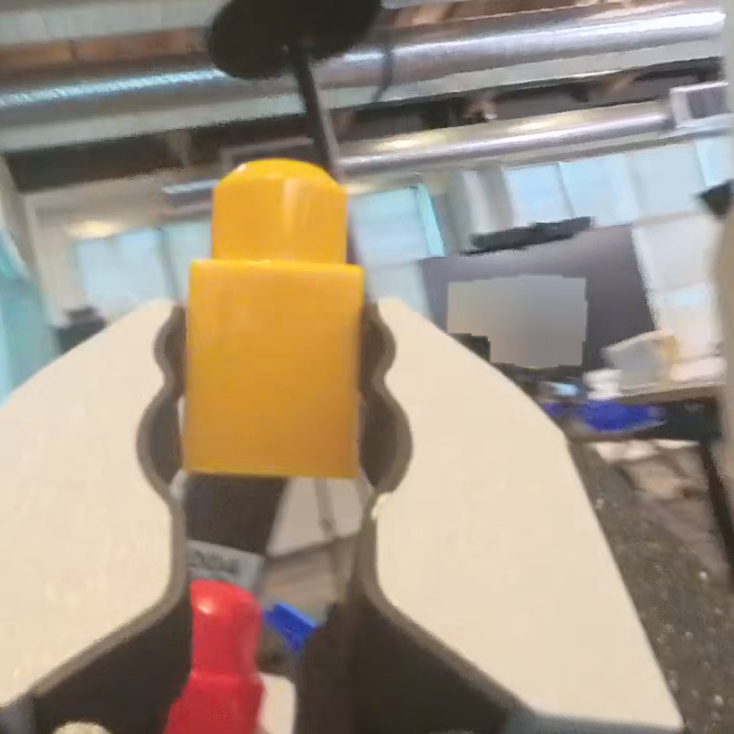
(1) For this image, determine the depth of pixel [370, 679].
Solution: 7.7 cm
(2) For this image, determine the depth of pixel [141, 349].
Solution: 10.7 cm
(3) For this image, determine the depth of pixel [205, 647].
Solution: 18.6 cm
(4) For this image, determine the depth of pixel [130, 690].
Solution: 6.7 cm
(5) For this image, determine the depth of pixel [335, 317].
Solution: 12.7 cm
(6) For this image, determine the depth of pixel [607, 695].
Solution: 6.8 cm
